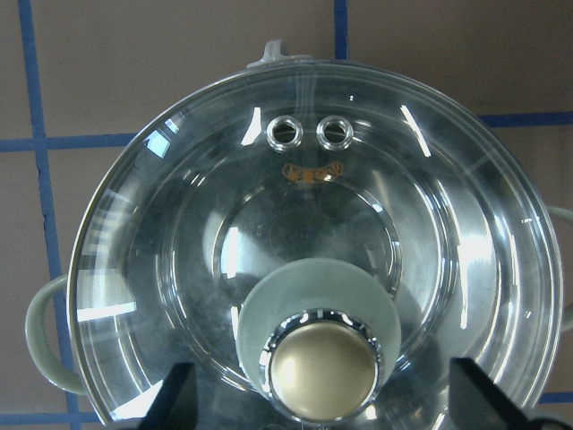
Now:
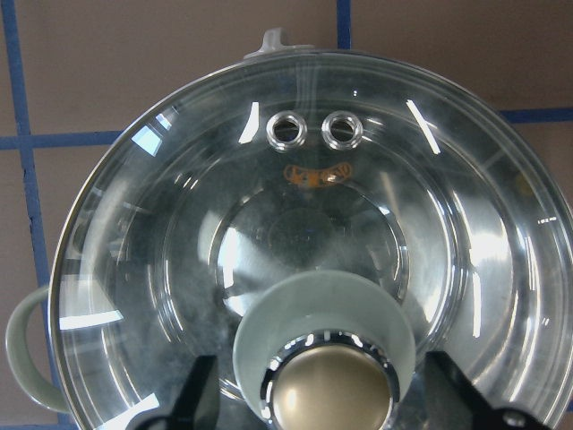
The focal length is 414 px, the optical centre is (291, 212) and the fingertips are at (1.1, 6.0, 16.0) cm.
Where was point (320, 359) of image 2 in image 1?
[313, 334]
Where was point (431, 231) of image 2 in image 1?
[421, 228]
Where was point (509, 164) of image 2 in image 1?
[493, 169]
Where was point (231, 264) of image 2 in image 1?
[234, 259]
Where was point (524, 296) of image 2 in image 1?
[505, 289]
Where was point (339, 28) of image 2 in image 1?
[337, 37]
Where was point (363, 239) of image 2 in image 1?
[358, 236]
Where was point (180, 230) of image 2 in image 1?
[187, 222]
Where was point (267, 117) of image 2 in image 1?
[267, 121]
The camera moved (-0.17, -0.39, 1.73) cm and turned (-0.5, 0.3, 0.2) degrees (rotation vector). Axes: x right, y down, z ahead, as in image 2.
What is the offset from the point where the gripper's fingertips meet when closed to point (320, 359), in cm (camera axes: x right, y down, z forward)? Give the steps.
In image 1: (313, 334)
Lens distortion: small
Without the rotation = (313, 334) rotated by (0.5, -0.3, -0.2) degrees = (311, 330)
Shift in y = 330 - 359 = -29 px
Pixels from centre = 330 - 212 = 118 px
Depth = (focal length * move down - pixels from centre * move ahead) / shift = (414 * (-0.39) - 118 * 1.73) / (-29) = (-161.46 - 204.14) / (-29) = -365.6 / (-29) = 12.6 cm
Right of the camera = (x - centre x) * depth / focal length = (320 - 291) * 12.6 / 414 = 0.9 cm
Down from the camera = (y - centre y) * depth / focal length = (359 - 212) * 12.6 / 414 = 4.5 cm
From the fingertips = (right, down, depth) - fingertips = (0.9, 4.5, 12.6) - (1.1, 6.0, 16.0) = (-0.2, -1.5, -3.4) cm
Between the fingers? no
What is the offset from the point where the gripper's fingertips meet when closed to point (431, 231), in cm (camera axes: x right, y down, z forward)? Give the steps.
In image 1: (421, 228)
Lens distortion: small
Without the rotation = (421, 228) rotated by (0.5, -0.3, -0.2) degrees = (419, 224)
Shift in x = 419 - 431 = -12 px
Pixels from centre = 419 - 291 = 128 px
Depth = (focal length * move right - pixels from centre * move ahead) / shift = (414 * (-0.17) - 128 * 1.73) / (-12) = (-70.38 - 221.44) / (-12) = -291.82 / (-12) = 24.3 cm
Right of the camera = (x - centre x) * depth / focal length = (431 - 291) * 24.3 / 414 = 8.2 cm
Down from the camera = (y - centre y) * depth / focal length = (231 - 212) * 24.3 / 414 = 1.1 cm
From the fingertips = (right, down, depth) - fingertips = (8.2, 1.1, 24.3) - (1.1, 6.0, 16.0) = (7.1, -4.9, 8.3) cm
Between the fingers? no
